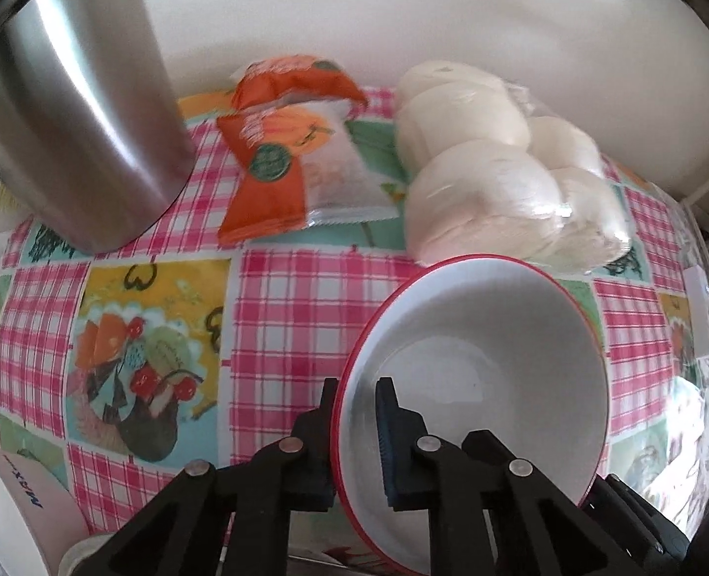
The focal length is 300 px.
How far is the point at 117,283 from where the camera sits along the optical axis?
0.147m

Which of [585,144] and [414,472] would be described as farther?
[585,144]

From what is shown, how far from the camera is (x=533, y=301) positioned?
113mm

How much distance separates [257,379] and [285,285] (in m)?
0.050

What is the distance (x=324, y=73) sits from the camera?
16.9cm

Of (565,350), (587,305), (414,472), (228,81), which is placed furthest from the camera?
(228,81)

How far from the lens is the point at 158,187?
153 mm

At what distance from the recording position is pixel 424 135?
0.140 m

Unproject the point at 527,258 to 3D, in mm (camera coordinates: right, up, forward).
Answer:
(97, 18, 150)

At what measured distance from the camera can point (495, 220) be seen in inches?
4.42

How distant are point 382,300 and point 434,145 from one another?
0.084 meters

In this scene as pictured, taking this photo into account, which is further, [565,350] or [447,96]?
[447,96]

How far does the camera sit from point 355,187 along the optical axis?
0.489 ft

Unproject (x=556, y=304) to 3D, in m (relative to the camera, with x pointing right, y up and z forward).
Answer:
(0.085, -0.006, 0.107)

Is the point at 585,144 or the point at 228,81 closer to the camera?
the point at 585,144

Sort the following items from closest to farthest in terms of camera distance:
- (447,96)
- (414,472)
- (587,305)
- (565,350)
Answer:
(414,472) < (565,350) < (447,96) < (587,305)

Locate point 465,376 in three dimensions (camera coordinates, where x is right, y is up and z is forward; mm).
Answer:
(57, -45, 143)

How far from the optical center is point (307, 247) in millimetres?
163

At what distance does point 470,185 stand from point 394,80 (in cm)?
22.1

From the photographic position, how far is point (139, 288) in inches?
5.80

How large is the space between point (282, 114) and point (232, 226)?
6.9cm

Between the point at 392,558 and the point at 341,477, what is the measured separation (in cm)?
3.4

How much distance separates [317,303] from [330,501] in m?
0.101
